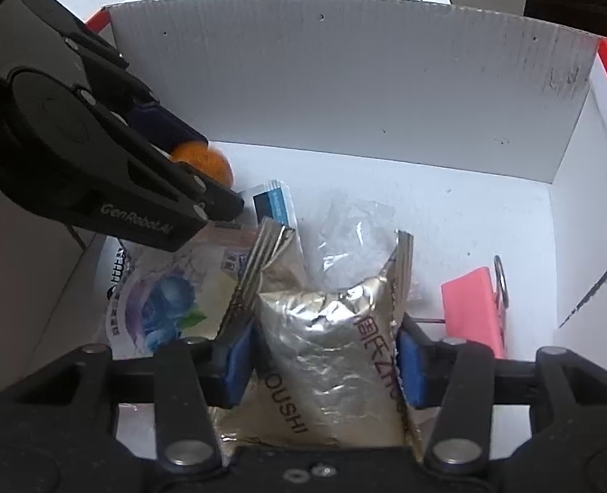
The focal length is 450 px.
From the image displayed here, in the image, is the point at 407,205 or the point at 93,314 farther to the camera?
the point at 407,205

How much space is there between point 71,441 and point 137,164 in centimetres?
10.1

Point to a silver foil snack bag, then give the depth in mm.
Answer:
[329, 366], 125 mm

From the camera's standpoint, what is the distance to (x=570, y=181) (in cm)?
21.6

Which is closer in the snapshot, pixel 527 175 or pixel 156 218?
pixel 156 218

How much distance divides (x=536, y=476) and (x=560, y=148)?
233mm

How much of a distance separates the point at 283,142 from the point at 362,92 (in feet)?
0.223

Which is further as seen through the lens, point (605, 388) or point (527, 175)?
point (527, 175)

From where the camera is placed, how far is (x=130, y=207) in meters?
0.129

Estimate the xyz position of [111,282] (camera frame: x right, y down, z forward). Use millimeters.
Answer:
(-110, 22, 245)

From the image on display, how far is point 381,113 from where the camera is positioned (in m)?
0.249

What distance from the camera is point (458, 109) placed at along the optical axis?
23.2 cm

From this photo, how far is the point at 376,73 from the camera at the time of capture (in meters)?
0.228

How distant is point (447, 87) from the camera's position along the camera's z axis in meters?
0.222

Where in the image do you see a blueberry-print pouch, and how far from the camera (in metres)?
[164, 299], 0.172 metres

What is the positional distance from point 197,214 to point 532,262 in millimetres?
179

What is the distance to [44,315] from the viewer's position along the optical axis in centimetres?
22.8

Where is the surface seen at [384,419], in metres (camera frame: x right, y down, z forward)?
(0.023, 0.050, 0.124)

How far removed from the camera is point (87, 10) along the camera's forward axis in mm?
481

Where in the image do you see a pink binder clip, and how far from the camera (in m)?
(476,311), 0.188 m
